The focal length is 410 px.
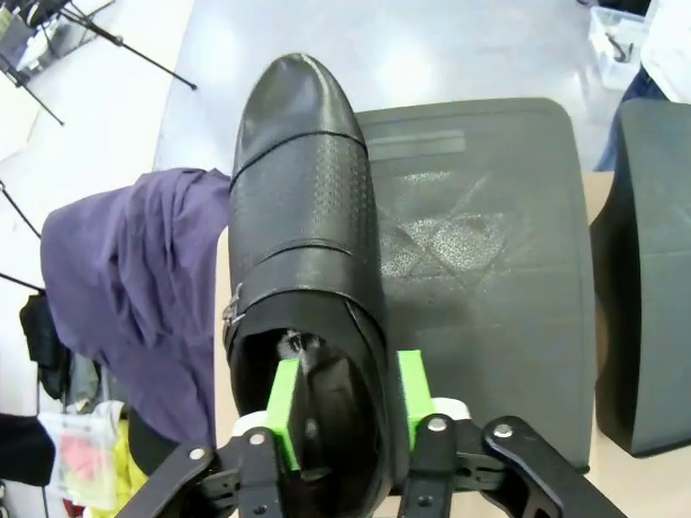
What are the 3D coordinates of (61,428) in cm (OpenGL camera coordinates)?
(-104.7, -61.9, -115.5)

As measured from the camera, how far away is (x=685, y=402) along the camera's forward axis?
0.665 ft

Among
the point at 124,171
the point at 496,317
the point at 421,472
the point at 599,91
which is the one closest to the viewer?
the point at 421,472

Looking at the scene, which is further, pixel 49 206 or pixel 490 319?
pixel 49 206

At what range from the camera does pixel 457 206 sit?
0.238 metres

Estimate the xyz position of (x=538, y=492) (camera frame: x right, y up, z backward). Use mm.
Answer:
(44, -53, -75)

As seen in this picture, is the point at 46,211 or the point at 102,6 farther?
the point at 102,6

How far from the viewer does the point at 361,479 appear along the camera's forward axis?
16.6 centimetres

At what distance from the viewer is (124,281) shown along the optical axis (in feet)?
1.976

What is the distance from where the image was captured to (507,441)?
0.091 meters

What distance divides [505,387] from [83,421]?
1.456 metres

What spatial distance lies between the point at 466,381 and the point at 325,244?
12.6cm

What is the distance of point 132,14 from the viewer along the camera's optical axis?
2084mm

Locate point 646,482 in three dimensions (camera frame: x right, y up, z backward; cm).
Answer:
(26.1, -19.2, -24.5)

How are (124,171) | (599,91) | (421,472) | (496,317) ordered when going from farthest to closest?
(124,171) → (599,91) → (496,317) → (421,472)

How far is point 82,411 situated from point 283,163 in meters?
1.466

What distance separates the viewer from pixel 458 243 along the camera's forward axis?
0.237 metres

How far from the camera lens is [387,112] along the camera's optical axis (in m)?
0.252

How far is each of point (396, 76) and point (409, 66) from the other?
73 millimetres

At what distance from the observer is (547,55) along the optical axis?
1.356m

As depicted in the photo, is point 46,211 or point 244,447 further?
point 46,211

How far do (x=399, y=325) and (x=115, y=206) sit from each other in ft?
1.890

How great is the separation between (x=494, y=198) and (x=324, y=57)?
5.157 ft
